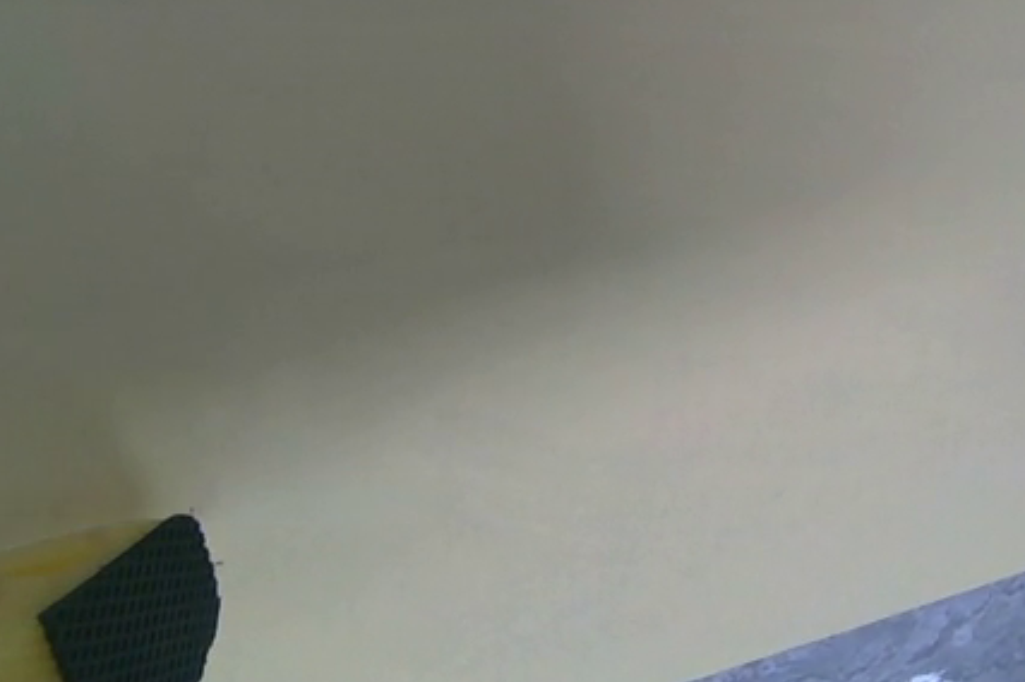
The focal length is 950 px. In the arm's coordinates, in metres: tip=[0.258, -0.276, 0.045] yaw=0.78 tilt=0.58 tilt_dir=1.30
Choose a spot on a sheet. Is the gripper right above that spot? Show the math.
Sheet: pixel (541, 121)
Going straight down, the gripper lands at: (509, 454)
Gap right in the picture ≈ 0.005 m
Gap up in the picture ≈ 0.042 m
Picture right, in the arm's axes = (cos(yaw), sin(yaw)) = (cos(0.78), sin(0.78)) = (0.711, 0.703)
Picture up, in the arm's axes = (-sin(yaw), cos(yaw)) = (-0.703, 0.711)
Move = gap right × picture right + gap up × picture up = 0.005 × (0.711, 0.703) + 0.042 × (-0.703, 0.711) = (-0.026, 0.033) m
Goal = tip + move = (0.258, -0.276) + (-0.026, 0.033) = (0.232, -0.243) m
Distance to move = √((-0.026)² + 0.033²) = 0.042 m
Lined up (within 0.02 m)? 0.042 ≥ 0.02, so no
